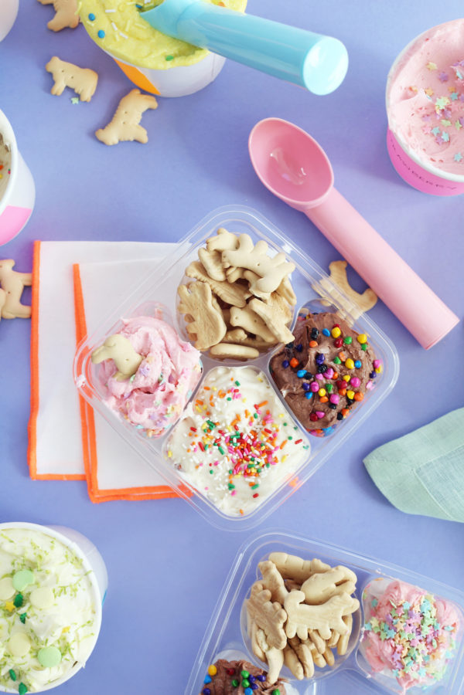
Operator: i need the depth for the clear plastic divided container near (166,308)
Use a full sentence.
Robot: The z-distance from the camera to the clear plastic divided container near (166,308) is 61.4 cm.
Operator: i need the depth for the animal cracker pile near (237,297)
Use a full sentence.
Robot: The z-distance from the camera to the animal cracker pile near (237,297) is 57.4 cm.
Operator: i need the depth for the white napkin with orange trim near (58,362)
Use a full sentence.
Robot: The z-distance from the camera to the white napkin with orange trim near (58,362) is 63.2 cm.
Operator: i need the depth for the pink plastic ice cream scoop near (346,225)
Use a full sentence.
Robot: The z-distance from the camera to the pink plastic ice cream scoop near (346,225) is 61.6 cm.
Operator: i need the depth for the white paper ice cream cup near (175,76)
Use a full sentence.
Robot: The z-distance from the camera to the white paper ice cream cup near (175,76) is 60.2 cm.
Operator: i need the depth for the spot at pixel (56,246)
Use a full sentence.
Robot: The z-distance from the camera to the spot at pixel (56,246) is 63.8 cm.
